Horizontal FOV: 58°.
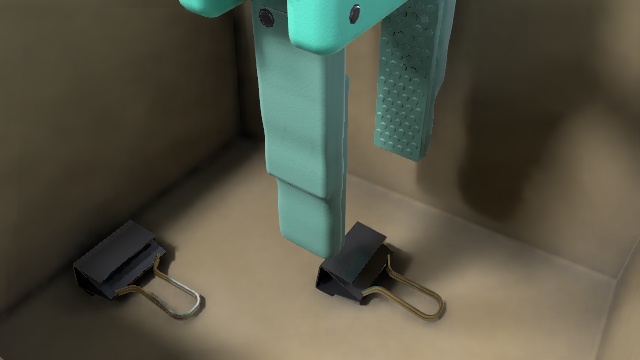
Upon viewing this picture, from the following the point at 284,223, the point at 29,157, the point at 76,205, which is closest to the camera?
the point at 284,223

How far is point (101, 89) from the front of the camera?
238mm

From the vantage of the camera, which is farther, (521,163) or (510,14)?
(521,163)

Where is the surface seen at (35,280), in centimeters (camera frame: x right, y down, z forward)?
(-12.1, 4.3, 24.4)

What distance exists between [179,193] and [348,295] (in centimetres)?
11.0

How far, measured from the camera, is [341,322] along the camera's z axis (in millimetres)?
237

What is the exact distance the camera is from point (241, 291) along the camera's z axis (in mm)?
248

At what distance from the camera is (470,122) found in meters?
0.25

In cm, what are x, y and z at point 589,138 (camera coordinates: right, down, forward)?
(10.8, -1.7, 22.9)

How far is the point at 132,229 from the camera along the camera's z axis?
0.832ft

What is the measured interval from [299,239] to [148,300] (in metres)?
0.09

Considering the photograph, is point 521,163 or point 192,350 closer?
point 192,350

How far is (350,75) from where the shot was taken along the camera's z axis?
0.905ft

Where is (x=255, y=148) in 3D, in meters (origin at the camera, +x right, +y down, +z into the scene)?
(-0.037, -0.018, 0.330)

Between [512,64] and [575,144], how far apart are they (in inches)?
1.65

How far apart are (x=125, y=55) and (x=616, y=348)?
21.7cm

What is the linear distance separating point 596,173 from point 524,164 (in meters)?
0.03

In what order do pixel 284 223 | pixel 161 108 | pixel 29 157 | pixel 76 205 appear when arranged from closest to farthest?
pixel 284 223, pixel 29 157, pixel 76 205, pixel 161 108

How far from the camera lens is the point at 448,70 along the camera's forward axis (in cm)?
24.6

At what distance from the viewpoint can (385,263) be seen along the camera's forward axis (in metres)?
0.25

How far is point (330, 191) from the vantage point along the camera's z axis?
0.573 ft

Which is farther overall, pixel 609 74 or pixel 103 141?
pixel 103 141

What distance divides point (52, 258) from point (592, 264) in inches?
9.43
